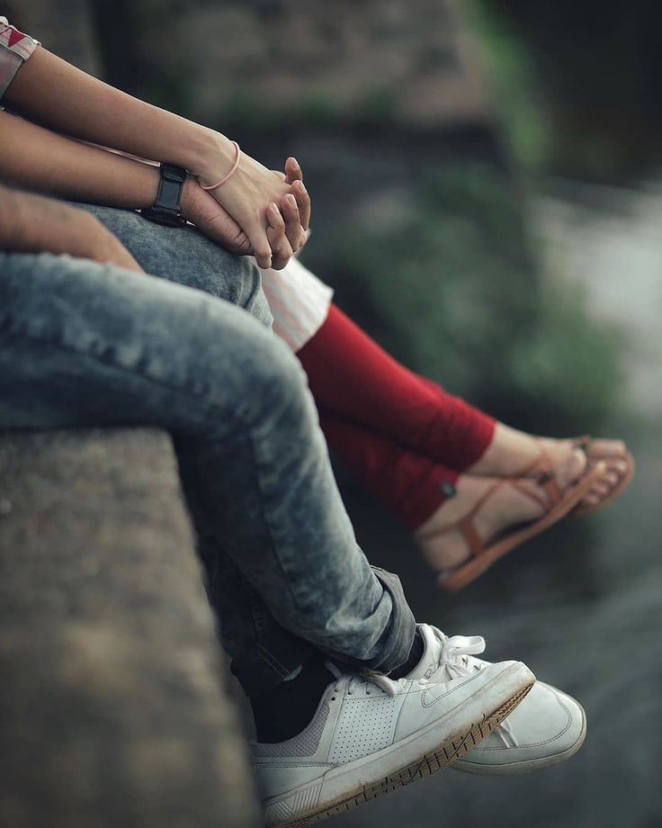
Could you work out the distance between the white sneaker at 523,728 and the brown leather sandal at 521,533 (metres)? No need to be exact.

0.4 m

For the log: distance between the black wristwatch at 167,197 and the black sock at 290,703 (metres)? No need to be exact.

0.5 m

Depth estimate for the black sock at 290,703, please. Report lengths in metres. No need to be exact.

1.3 m

